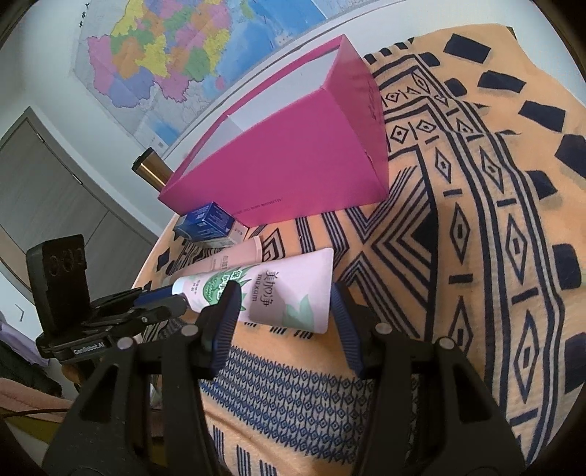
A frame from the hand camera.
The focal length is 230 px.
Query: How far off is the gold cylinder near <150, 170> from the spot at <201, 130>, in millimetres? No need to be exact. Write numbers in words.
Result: One hundred eighty-two millimetres.
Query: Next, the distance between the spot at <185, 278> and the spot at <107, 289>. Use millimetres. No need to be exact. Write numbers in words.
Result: One thousand four hundred twenty-one millimetres.
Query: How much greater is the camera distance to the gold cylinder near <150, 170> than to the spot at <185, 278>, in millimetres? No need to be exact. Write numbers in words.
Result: Three hundred twenty-five millimetres.
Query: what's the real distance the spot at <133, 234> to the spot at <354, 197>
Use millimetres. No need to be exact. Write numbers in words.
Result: One thousand five hundred fifty-seven millimetres.
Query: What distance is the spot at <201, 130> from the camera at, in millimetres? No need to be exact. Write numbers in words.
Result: Five hundred sixty-five millimetres.
